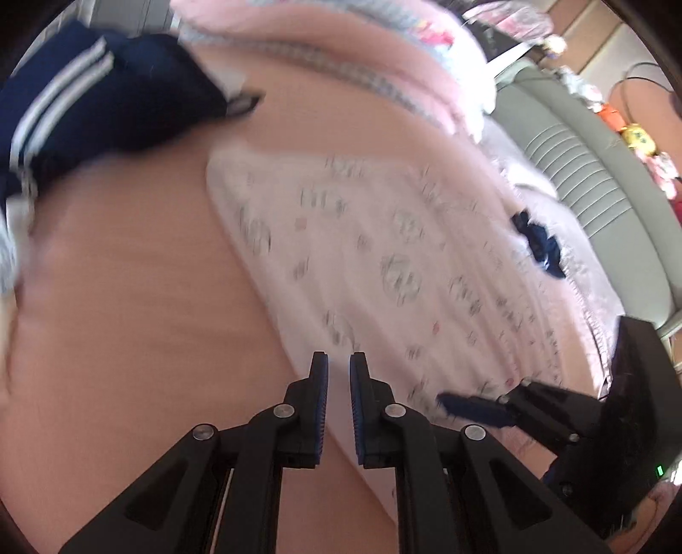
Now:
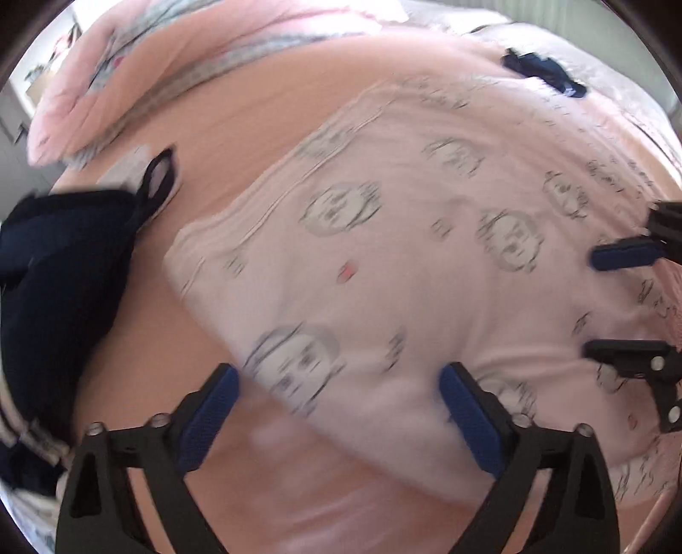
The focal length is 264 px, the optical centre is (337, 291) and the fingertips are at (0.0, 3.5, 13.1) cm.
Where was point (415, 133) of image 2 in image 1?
[394, 200]
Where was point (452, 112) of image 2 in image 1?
[430, 209]
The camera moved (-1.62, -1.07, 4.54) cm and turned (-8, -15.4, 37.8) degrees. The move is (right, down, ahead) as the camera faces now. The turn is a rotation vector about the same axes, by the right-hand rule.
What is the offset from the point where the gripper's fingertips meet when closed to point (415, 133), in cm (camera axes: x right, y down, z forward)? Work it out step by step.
Same point in image 1: (394, 200)
Lens distortion: too large to triangulate
Depth by eye ≈ 14.2 cm
Right of the camera ≈ 5.0 cm
Down from the camera ≈ -10.1 cm
Offset = (right, down, depth) − fingertips = (5.0, -10.1, 14.2) − (0.0, 3.5, 13.1) = (5.0, -13.6, 1.1) cm
Is that point where the fingertips would close? no
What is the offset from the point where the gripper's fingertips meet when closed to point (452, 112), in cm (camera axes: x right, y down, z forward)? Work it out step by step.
Same point in image 1: (430, 209)
Lens distortion: too large to triangulate
Depth by eye ≈ 15.0 cm
Right of the camera ≈ 8.6 cm
Down from the camera ≈ -13.3 cm
Offset = (right, down, depth) − fingertips = (8.6, -13.3, 15.0) − (0.0, 3.5, 13.1) = (8.6, -16.8, 1.9) cm
Is that point where the fingertips would close? no
